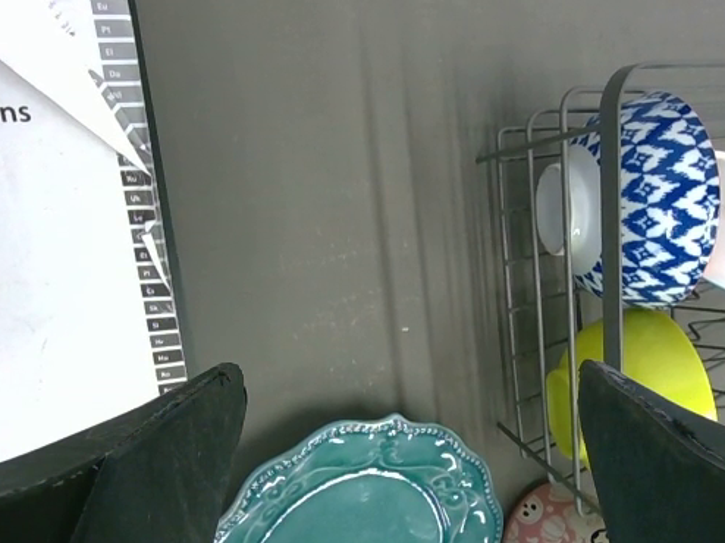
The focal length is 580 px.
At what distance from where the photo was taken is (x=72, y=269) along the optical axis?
0.769 feet

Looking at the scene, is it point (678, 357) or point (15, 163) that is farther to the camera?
point (678, 357)

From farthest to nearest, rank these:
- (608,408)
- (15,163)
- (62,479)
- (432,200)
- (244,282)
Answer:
(432,200) > (244,282) > (15,163) > (608,408) > (62,479)

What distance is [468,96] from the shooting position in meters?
0.34

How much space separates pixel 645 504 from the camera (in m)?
0.10

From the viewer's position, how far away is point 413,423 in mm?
312

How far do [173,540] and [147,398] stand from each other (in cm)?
15.8

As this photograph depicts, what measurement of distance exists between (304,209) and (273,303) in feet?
0.17

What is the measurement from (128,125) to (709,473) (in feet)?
0.74

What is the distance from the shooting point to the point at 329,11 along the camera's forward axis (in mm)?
296

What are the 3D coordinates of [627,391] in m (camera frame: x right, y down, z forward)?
(0.055, 0.025, 0.113)

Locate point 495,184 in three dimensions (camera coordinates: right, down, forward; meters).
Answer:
(0.084, -0.055, 0.358)

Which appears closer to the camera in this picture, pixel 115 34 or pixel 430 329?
pixel 115 34

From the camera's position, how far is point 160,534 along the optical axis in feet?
0.34

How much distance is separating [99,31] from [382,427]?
0.22m

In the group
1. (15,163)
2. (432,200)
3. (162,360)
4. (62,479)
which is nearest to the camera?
(62,479)

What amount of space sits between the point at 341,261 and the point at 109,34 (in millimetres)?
145

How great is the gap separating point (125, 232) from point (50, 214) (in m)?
0.03

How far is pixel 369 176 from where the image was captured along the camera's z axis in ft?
1.03

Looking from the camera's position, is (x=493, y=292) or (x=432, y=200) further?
(x=493, y=292)

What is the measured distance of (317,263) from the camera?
0.30 m

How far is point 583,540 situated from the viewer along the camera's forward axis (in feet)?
1.10

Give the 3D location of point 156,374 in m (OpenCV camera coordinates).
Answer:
(-0.089, 0.045, 0.254)
